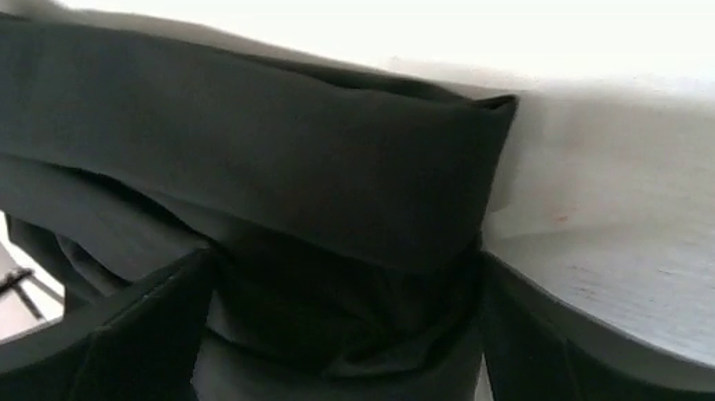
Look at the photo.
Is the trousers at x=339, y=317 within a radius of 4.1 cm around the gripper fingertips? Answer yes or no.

Yes

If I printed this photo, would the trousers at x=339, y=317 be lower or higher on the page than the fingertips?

Lower

